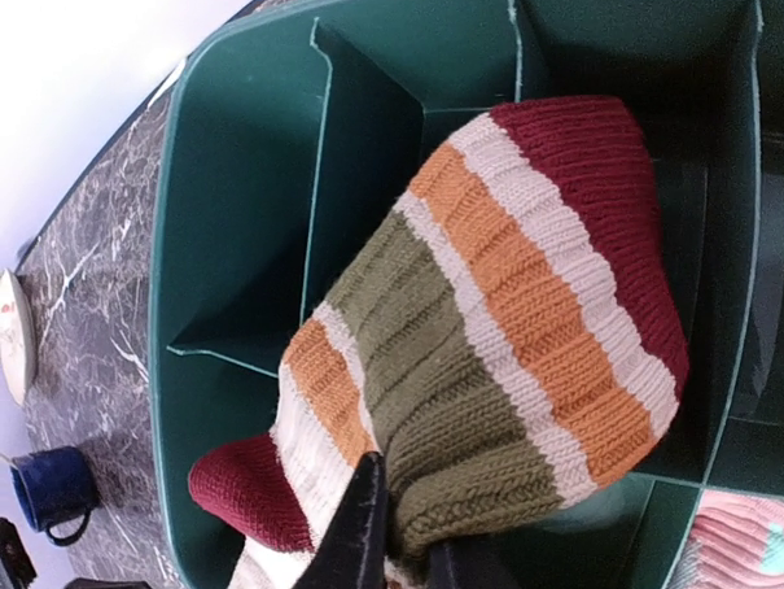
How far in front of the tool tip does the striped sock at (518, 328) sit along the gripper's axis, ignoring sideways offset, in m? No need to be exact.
0.01
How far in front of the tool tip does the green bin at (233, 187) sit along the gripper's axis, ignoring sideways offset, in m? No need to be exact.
0.12
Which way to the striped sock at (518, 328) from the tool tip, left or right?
right
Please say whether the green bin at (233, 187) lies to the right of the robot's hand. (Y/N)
N
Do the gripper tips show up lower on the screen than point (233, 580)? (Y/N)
N
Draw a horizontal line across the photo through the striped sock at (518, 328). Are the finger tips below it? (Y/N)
Y
